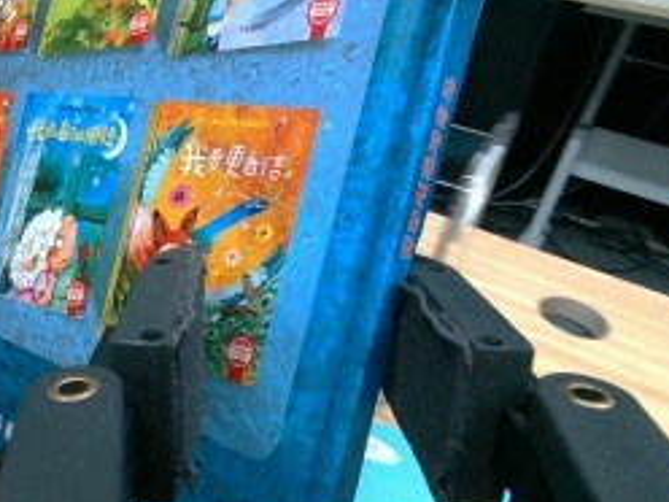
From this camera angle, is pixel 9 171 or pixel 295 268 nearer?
pixel 295 268

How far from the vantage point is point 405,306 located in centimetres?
9.2

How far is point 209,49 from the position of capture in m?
0.109

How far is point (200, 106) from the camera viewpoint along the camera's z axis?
4.27 inches

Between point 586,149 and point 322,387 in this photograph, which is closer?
point 322,387

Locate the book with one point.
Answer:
(79, 157)

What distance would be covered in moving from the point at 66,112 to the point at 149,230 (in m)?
0.051

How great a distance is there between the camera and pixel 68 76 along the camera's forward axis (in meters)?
0.140

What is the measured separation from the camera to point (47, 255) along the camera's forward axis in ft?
0.433

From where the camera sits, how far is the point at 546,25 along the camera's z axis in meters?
1.508

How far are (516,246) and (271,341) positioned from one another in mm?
482

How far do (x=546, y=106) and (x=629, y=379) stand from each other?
148.6 cm

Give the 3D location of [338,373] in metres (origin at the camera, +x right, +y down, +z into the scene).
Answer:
(0.000, 0.018, 0.089)

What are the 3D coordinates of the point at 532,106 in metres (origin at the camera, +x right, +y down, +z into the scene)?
(0.530, -0.392, 1.717)

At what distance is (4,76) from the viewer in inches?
6.16

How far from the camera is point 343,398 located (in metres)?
0.088

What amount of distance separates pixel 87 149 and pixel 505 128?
262 millimetres

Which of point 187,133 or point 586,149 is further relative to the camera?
point 586,149
